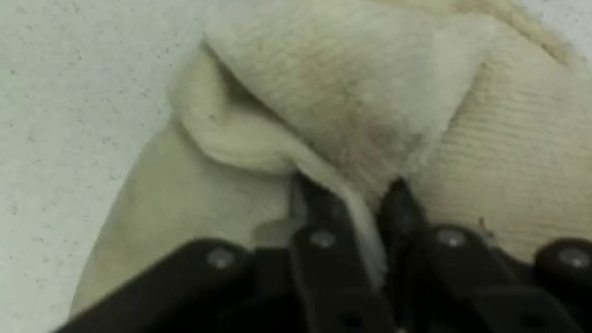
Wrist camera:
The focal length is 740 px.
Input: What distance separates the surface at (552, 124) from the camera?
Output: 17.0 cm
Input: How far is the surface at (59, 127) from me, looking through this camera?
Output: 41.8 cm
Input: Which one is less deep in the scene, the surface at (255, 212) or the surface at (108, 307)?
Output: the surface at (108, 307)
